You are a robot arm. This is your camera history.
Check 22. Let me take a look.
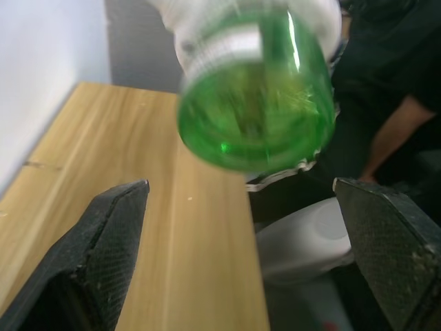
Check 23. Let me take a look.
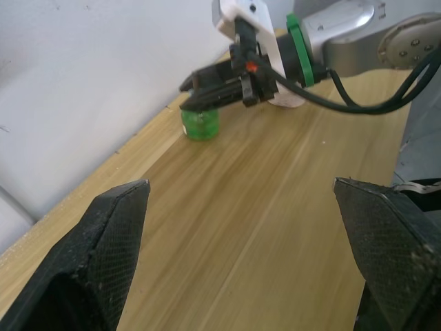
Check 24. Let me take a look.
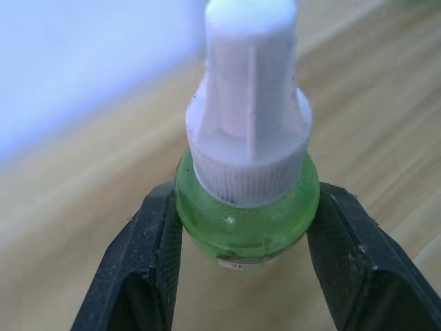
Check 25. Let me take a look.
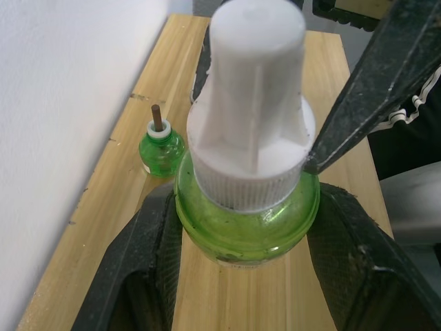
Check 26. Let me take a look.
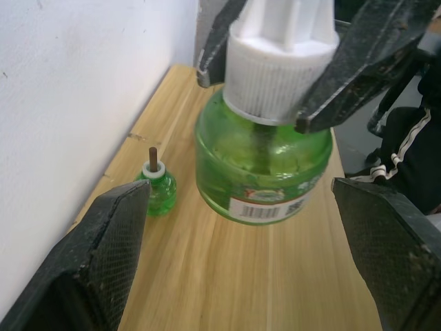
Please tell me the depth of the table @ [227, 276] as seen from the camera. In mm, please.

Roughly 233 mm.

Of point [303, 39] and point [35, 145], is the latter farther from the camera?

yes

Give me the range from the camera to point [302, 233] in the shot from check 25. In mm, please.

It's roughly 72 mm from the lens.

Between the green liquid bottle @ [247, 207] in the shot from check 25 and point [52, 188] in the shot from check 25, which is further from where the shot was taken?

I think point [52, 188] in the shot from check 25.

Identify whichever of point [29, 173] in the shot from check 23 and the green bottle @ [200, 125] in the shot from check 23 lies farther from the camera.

The green bottle @ [200, 125] in the shot from check 23 is deeper.

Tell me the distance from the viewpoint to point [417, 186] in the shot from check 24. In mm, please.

Somewhere near 130 mm.

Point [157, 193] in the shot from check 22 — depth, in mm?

Somewhere near 334 mm.

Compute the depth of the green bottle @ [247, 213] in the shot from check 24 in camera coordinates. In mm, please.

It's roughly 68 mm from the lens.

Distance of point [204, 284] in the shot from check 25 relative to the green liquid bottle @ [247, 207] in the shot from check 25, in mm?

Estimated: 164 mm.

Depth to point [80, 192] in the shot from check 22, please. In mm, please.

310 mm from the camera.

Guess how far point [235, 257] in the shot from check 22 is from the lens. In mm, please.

I'd estimate 293 mm.

